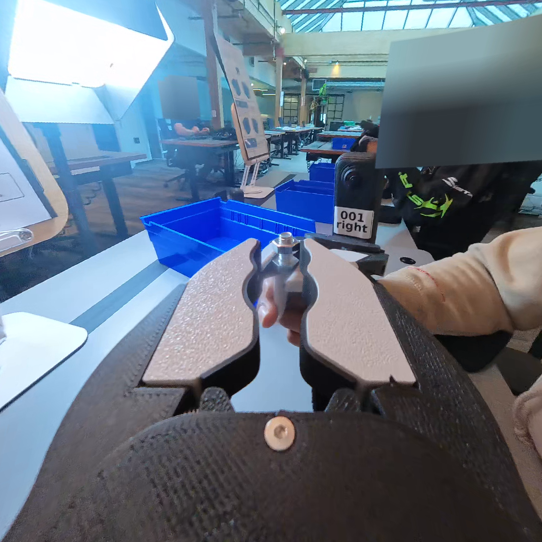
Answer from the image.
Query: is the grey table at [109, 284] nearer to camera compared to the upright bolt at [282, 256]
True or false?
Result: False.
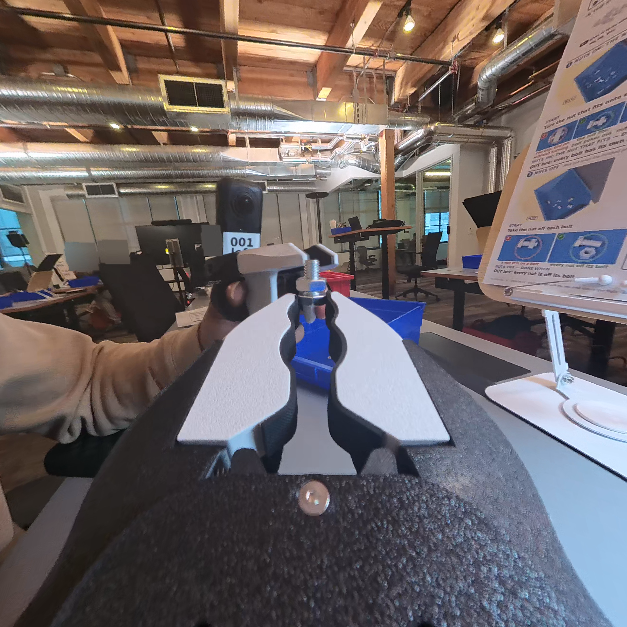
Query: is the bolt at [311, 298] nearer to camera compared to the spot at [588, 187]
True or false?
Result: True.
